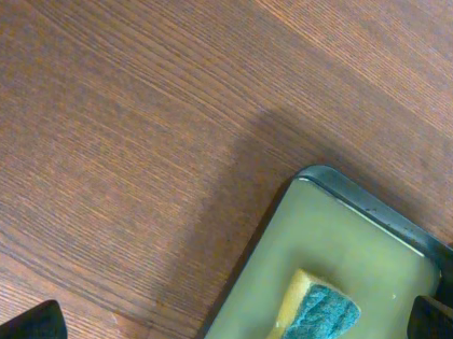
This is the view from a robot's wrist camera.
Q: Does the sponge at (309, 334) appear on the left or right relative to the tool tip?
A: Right, no doubt.
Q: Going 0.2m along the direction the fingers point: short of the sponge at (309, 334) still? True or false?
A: False.
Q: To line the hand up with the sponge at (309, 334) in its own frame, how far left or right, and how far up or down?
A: It's 0.054m right and 0.140m down.
